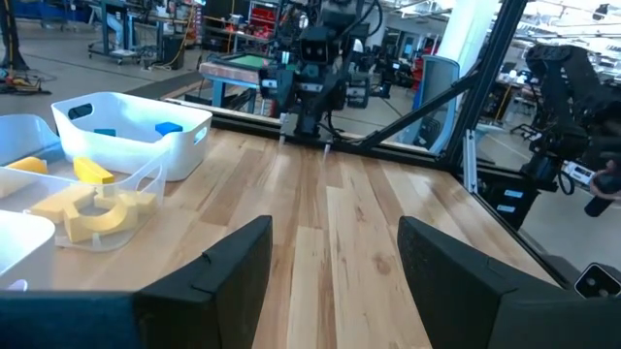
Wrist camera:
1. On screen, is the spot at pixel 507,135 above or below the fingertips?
above
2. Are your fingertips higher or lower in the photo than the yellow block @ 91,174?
lower
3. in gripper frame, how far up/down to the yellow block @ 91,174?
6.7 centimetres down
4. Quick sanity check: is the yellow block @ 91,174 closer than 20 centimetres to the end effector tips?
no
